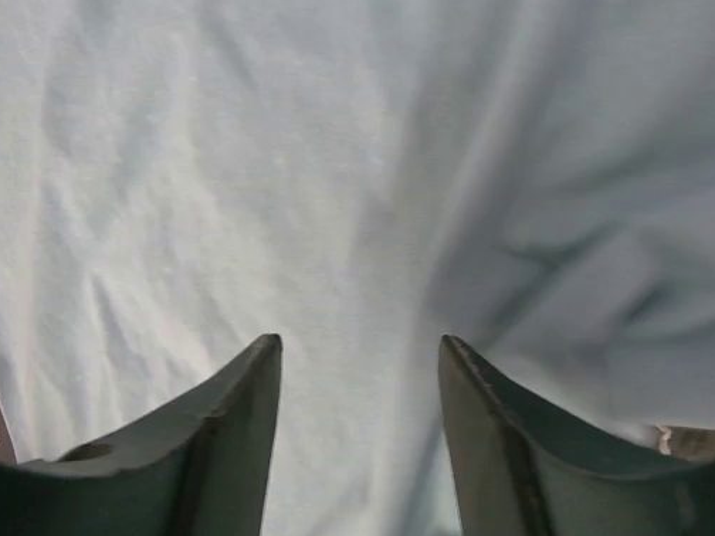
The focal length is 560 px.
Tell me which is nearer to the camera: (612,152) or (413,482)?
(612,152)

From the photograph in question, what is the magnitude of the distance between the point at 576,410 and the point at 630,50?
0.333 feet

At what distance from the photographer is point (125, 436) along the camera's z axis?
8.2 centimetres

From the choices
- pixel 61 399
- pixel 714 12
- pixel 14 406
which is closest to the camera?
pixel 714 12

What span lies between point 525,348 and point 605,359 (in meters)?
0.023

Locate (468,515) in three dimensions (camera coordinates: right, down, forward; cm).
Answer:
(2.2, 4.9, 10.9)

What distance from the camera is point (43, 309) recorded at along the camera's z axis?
11.50 inches

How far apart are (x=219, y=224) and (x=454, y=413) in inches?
5.14

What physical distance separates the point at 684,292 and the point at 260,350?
0.111 metres

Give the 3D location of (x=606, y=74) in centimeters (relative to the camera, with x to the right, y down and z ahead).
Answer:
(6.4, -5.0, 14.1)

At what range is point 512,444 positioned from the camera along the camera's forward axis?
0.258 feet

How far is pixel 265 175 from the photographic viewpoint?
0.201 meters

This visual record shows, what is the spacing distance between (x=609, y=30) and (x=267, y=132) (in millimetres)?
112

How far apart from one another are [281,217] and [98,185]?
100mm

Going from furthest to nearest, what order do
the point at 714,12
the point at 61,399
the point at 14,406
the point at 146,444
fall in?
the point at 14,406, the point at 61,399, the point at 714,12, the point at 146,444

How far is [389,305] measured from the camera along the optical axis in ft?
0.620

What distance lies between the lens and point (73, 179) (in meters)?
0.255

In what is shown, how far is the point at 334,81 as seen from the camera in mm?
179

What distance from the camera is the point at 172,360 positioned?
0.251 meters

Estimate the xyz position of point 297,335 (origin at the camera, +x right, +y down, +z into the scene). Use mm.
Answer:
(-23, 26, 212)

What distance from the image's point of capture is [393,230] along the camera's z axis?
182 millimetres

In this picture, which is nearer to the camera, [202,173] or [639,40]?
[639,40]

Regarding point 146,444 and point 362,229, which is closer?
point 146,444
